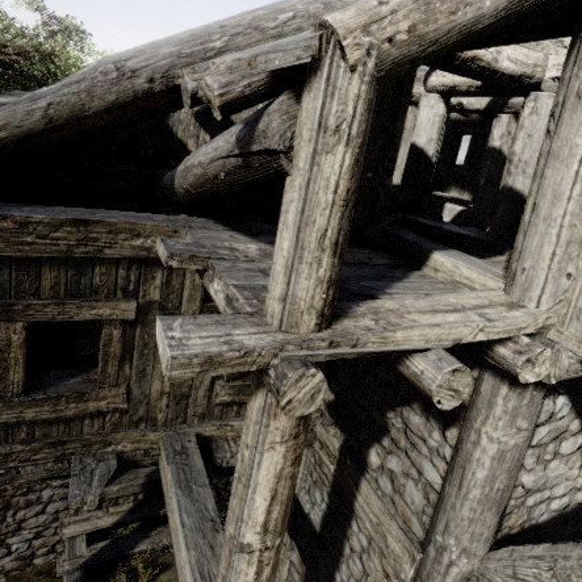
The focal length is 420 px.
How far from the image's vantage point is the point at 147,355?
4971 millimetres

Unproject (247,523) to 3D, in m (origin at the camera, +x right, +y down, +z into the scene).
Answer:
(-0.30, 1.57, 3.03)

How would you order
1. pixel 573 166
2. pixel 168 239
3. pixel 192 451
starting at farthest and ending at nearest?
pixel 192 451 → pixel 168 239 → pixel 573 166

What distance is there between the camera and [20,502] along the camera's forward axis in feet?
24.4

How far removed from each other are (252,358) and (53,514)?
7.71 metres

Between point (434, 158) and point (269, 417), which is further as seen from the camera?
point (434, 158)

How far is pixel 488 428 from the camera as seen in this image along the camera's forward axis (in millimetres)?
3769

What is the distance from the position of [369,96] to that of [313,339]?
136cm

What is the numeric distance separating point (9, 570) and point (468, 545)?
8108 mm

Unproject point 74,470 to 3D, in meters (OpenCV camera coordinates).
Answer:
(-2.46, 2.01, 4.93)

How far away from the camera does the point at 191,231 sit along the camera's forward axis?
4328mm

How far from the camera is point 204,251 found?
12.1ft

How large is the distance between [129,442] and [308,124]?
4.65 m

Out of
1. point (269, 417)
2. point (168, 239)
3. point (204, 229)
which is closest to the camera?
point (269, 417)

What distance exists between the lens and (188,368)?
7.15 feet

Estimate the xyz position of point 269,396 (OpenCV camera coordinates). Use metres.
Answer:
(-0.14, 0.64, 2.70)

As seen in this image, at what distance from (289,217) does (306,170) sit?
0.29 m

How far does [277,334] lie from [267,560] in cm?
175

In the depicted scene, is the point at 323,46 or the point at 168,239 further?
the point at 168,239

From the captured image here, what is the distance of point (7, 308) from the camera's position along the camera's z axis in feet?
13.4

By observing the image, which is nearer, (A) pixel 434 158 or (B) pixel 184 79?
(B) pixel 184 79

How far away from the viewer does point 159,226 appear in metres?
4.35

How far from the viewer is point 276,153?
2.44 m
